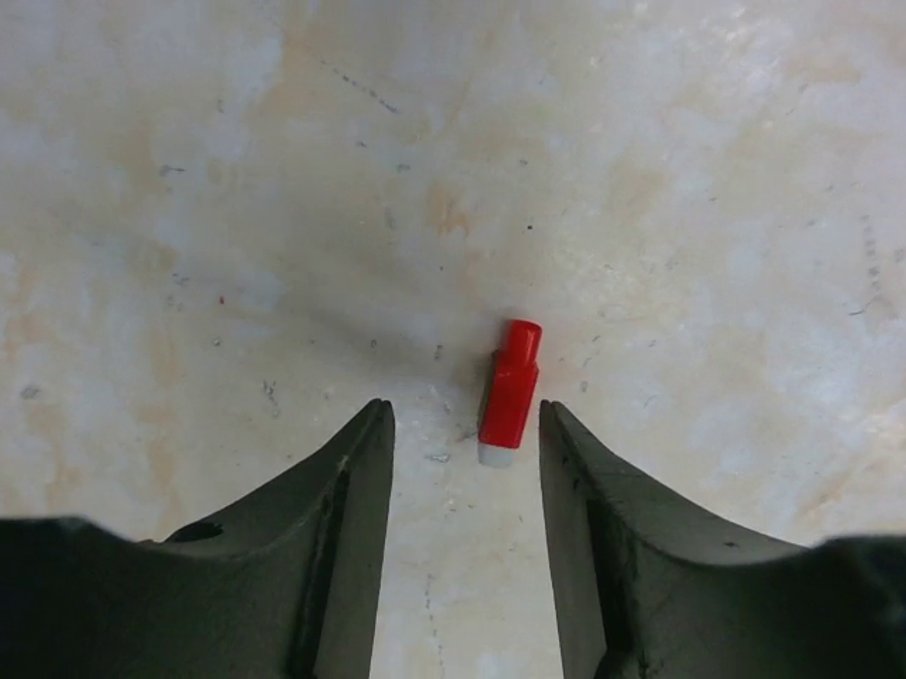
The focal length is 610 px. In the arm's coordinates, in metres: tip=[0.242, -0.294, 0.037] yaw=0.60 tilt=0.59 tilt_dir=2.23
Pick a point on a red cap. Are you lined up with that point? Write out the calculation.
Red cap: pixel (515, 368)
Going straight down, the gripper lands at: (469, 382)
Error right in the picture ≈ 0.013 m
Error up in the picture ≈ 0.007 m
Picture right, in the arm's axes = (cos(yaw), sin(yaw)) = (cos(0.60), sin(0.60)) = (0.825, 0.565)
Picture up, in the arm's axes = (-sin(yaw), cos(yaw)) = (-0.565, 0.825)
Move = error right * picture right + error up * picture up = 0.013 * (0.825, 0.565) + 0.007 * (-0.565, 0.825) = (0.007, 0.013) m
New position = tip + move = (0.242, -0.294) + (0.007, 0.013) = (0.249, -0.281) m
Length of the move = sqrt(0.007^2 + 0.013^2) = 0.015 m
Lined up (within 0.02 m)? 0.015 < 0.02, so yes
